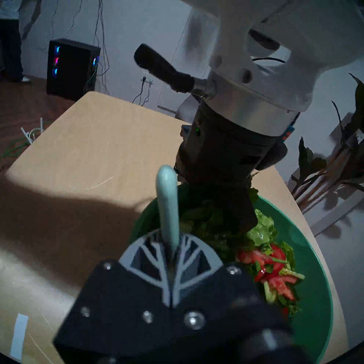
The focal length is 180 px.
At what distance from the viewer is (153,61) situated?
107mm

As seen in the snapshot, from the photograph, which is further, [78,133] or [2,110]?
[2,110]

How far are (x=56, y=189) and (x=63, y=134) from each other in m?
0.130

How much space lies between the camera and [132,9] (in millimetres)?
1523

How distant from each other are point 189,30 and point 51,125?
6.941 feet

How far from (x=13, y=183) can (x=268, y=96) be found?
29.6 centimetres

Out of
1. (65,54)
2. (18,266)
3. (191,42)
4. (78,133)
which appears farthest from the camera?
(191,42)

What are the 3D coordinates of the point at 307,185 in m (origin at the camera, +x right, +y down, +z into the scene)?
(0.917, 0.026, 1.253)

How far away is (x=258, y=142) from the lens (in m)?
0.134

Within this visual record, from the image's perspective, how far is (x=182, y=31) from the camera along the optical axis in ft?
5.672

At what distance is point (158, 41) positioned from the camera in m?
1.787

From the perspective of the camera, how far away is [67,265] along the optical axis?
0.168 m

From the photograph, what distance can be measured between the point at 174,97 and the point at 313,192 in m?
1.904

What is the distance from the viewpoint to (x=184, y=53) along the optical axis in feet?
6.206

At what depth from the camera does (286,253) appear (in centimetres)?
23.8

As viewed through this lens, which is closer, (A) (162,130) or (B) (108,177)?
(B) (108,177)

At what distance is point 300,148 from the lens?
4.043 feet

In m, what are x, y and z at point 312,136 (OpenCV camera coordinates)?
(1.268, -0.441, 1.625)

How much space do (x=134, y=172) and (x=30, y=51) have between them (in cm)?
268.2

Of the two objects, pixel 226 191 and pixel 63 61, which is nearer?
pixel 226 191

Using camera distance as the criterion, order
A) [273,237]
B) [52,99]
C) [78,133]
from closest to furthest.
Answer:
[273,237] < [78,133] < [52,99]

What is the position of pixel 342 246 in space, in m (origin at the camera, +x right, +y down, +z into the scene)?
(1.191, 0.476, 1.140)

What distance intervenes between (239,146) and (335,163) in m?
1.428
